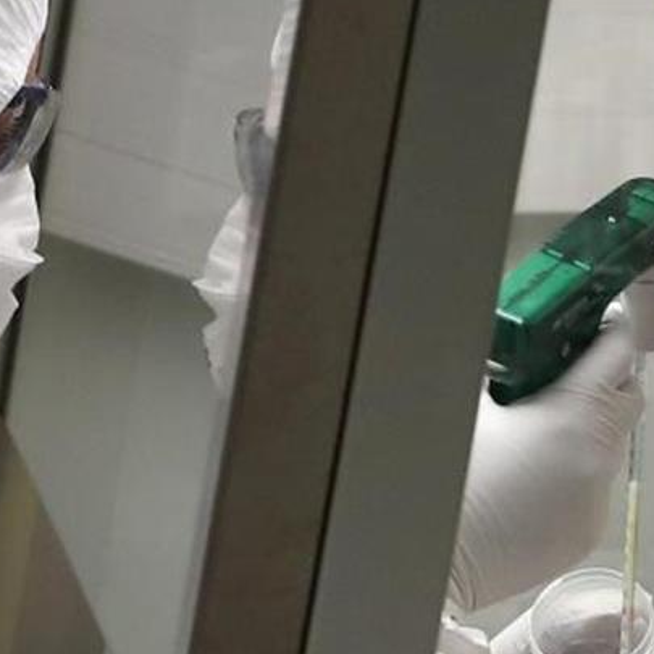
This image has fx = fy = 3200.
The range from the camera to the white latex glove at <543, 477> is 121 cm.
